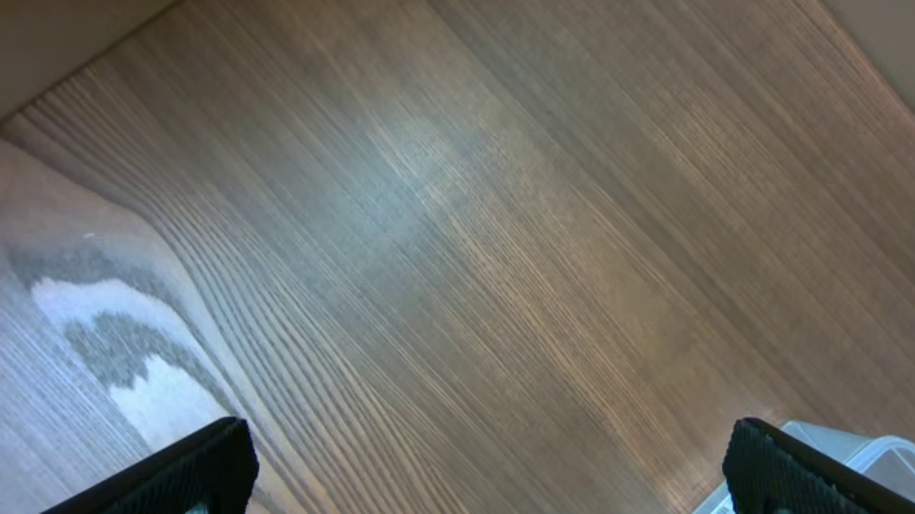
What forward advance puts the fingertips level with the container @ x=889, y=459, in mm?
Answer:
156 mm more.
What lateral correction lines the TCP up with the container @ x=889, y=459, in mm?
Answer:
Looks like 248 mm to the right.
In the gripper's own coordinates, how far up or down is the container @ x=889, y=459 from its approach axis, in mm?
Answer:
Should be 175 mm down.
